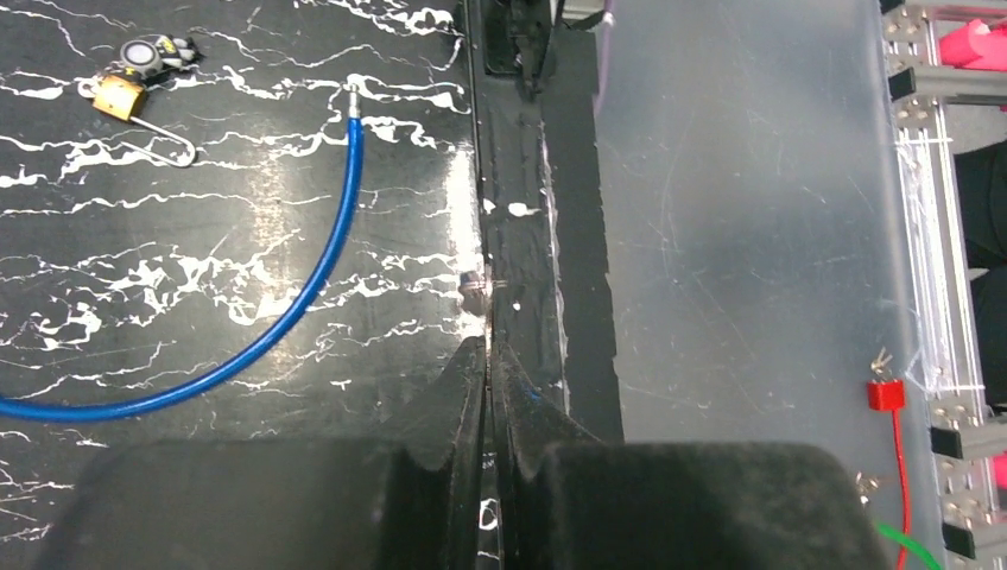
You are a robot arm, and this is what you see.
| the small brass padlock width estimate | 3.6 cm |
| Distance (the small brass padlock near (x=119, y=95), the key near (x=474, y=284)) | 32.1 cm |
